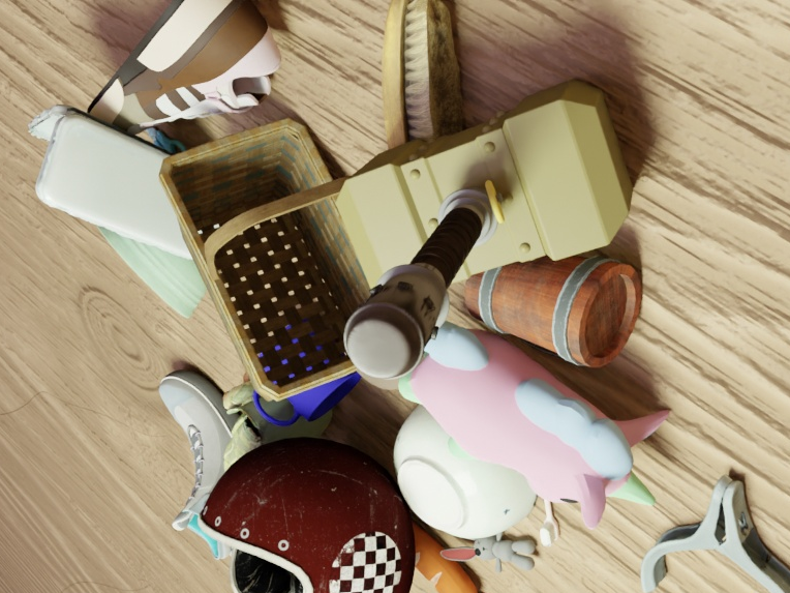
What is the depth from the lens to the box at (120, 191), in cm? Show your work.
Edges: (31, 121), (190, 256)
Actual size parallel to the image plane ≈ 21.5 cm
Size in pixels = √((190 - 31)² + (256 - 121)²) = 209 px
Focal length ≈ 950 px
Distance = focal length × actual size / size in pixels = 950 × 21.5 / 209 = 97.7 cm
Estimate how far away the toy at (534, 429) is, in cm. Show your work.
Edges: (424, 358), (627, 482)
Actual size parallel to the image plane ≈ 19.5 cm
Size in pixels = √((627 - 424)² + (482 - 358)²) = 238 px
Distance = focal length × actual size / size in pixels = 950 × 19.5 / 238 = 77.8 cm
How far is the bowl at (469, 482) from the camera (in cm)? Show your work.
Edges: (398, 432), (523, 519)
Actual size parallel to the image plane ≈ 15.1 cm
Size in pixels = √((523 - 398)² + (519 - 432)²) = 152 px
Distance = focal length × actual size / size in pixels = 950 × 15.1 / 152 = 94.4 cm
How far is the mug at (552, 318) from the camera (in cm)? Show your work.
Edges: (471, 276), (628, 339)
Actual size parallel to the image plane ≈ 13.3 cm
Size in pixels = √((628 - 471)² + (339 - 276)²) = 169 px
Distance = focal length × actual size / size in pixels = 950 × 13.3 / 169 = 74.8 cm
